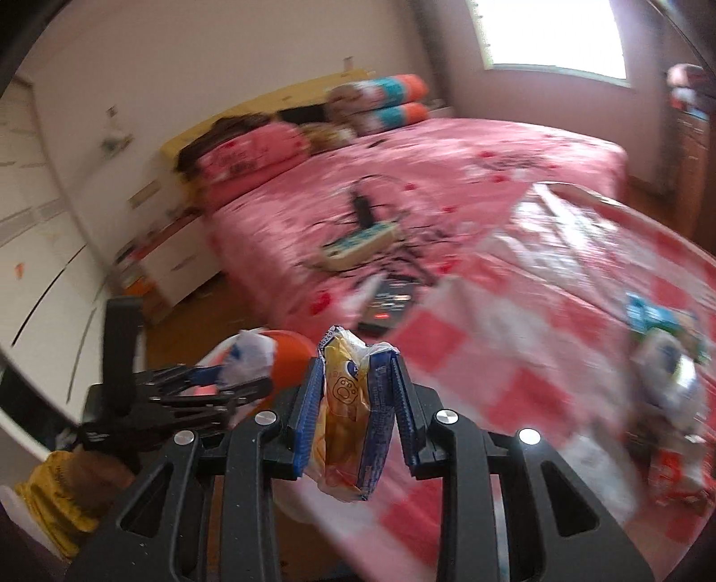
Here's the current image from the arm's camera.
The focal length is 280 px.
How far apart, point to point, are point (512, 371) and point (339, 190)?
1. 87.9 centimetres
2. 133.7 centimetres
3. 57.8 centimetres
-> 1. 87.9 centimetres
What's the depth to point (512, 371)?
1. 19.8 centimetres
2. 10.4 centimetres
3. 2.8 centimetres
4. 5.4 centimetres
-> 1. 19.8 centimetres
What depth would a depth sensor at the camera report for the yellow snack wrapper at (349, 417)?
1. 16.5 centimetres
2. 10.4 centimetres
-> 2. 10.4 centimetres
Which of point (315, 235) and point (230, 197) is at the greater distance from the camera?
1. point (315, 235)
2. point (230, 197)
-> 2. point (230, 197)
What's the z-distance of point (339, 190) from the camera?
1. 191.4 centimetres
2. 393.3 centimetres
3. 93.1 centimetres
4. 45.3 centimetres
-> 3. 93.1 centimetres
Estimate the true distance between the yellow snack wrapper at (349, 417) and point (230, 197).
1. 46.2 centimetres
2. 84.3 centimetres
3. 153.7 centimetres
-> 3. 153.7 centimetres
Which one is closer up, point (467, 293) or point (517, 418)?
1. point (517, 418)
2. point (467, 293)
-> 1. point (517, 418)
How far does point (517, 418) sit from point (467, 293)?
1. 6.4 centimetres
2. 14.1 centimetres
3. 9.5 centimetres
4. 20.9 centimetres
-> 2. 14.1 centimetres
